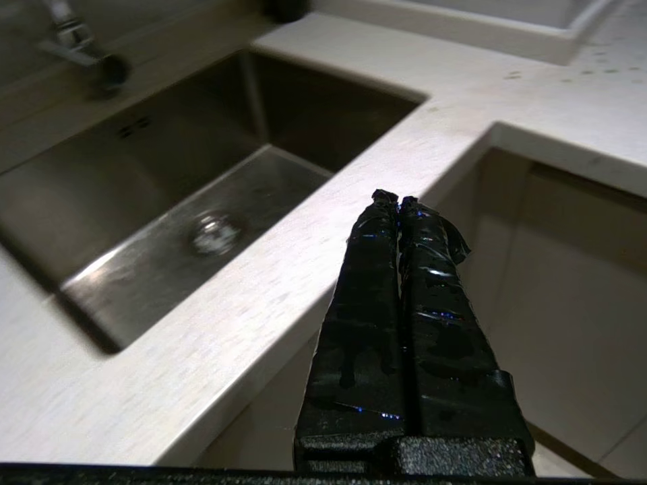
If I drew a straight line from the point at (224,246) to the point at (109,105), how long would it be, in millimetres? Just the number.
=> 273
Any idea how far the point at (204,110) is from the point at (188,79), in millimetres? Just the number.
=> 58
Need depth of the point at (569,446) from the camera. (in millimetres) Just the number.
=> 936
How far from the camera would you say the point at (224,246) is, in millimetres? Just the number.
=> 746
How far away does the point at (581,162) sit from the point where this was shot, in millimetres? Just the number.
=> 493
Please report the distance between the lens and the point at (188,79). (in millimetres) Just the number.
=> 747
